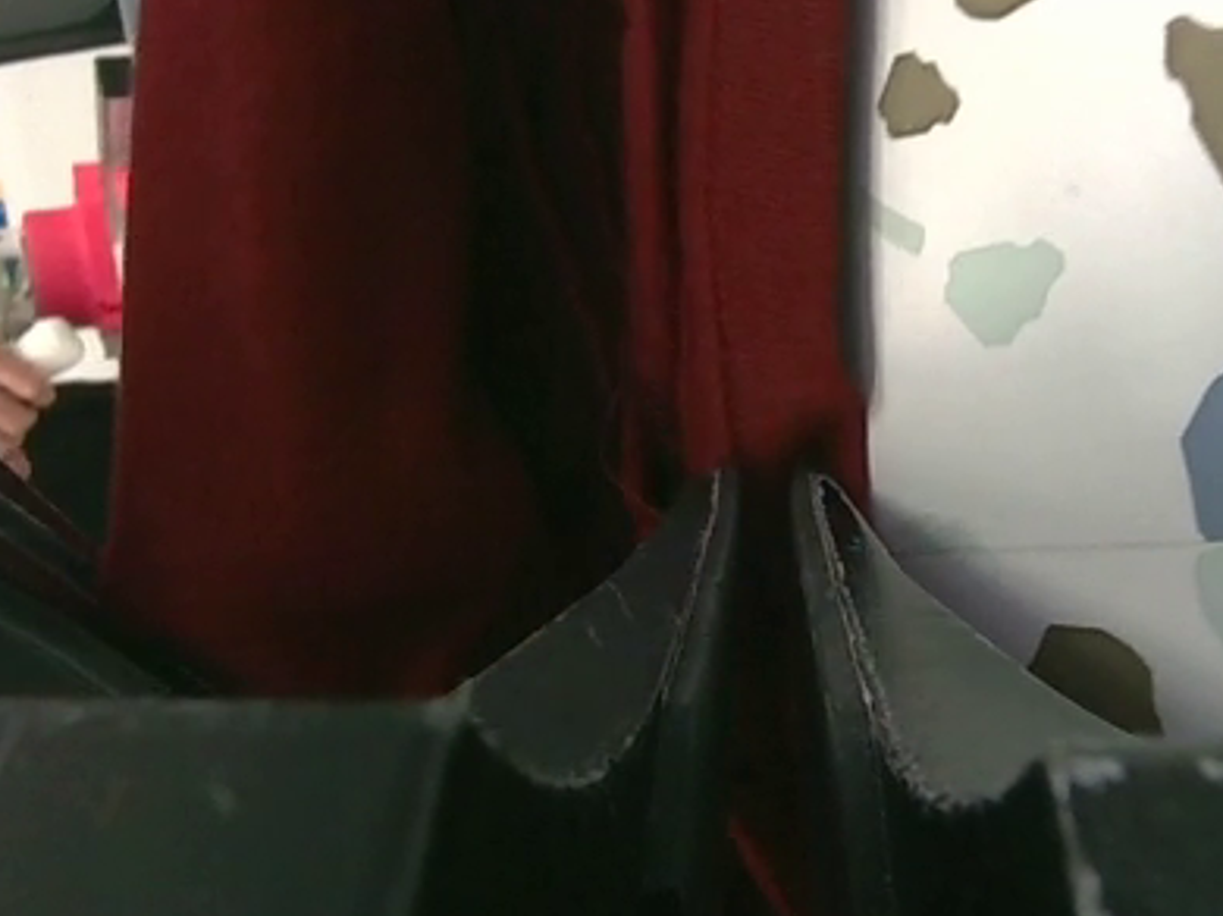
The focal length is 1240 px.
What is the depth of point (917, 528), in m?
0.137
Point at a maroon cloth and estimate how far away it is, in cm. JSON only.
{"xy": [594, 98], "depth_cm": 16.2}
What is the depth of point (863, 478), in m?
0.140
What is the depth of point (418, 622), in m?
0.150
